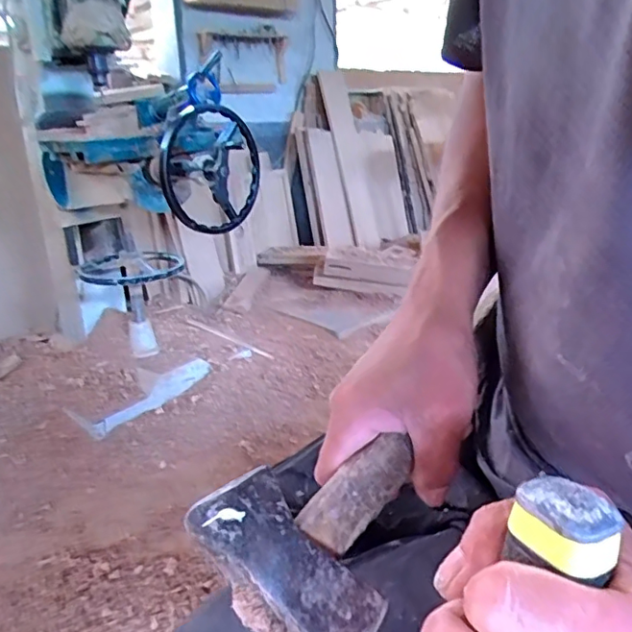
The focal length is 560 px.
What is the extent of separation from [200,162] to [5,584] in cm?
97.6

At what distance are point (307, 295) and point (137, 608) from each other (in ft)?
5.311

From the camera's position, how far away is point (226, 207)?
1407 mm

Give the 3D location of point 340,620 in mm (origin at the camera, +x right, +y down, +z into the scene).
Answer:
(11, 134, 244)

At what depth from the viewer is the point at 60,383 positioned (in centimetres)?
160.1

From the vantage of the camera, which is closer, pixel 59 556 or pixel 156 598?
pixel 156 598

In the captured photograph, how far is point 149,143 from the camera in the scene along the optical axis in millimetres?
1338

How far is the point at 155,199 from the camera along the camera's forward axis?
56.25 inches

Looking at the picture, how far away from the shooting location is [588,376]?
0.836ft

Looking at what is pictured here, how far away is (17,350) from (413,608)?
5.879ft

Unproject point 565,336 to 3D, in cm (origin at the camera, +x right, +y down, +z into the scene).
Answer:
(11.8, 1.0, 26.3)

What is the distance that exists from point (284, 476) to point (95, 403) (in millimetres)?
1124

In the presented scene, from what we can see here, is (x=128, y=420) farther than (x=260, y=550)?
Yes

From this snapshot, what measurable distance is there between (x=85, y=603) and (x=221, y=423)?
63.2 centimetres

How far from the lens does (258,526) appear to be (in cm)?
25.8

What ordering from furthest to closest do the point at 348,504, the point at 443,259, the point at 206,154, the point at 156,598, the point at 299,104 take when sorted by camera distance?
1. the point at 299,104
2. the point at 206,154
3. the point at 156,598
4. the point at 443,259
5. the point at 348,504

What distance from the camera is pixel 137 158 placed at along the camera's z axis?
1.353 metres

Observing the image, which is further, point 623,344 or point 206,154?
point 206,154

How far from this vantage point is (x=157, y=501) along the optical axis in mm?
1377

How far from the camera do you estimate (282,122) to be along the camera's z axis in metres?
2.727

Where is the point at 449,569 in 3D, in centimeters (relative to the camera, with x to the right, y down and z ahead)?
(5.1, 9.6, 21.2)

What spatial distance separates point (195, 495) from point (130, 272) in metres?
0.657

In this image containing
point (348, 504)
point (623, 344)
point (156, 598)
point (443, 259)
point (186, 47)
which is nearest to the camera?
point (623, 344)
